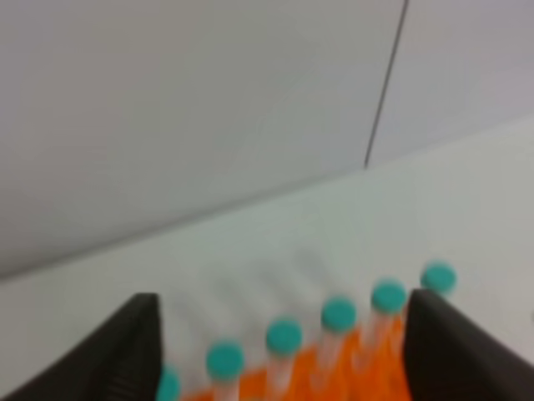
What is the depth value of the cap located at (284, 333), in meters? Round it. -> 0.28 meters
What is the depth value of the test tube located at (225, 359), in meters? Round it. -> 0.28 meters
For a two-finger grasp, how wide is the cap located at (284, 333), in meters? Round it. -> 0.02 meters
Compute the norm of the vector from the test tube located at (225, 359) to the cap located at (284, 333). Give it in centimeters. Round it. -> 4 centimeters
